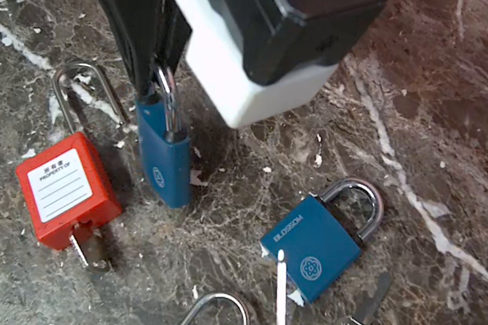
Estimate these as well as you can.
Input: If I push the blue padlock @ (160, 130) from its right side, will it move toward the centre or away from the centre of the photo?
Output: away from the centre
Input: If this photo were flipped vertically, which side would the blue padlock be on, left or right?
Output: left
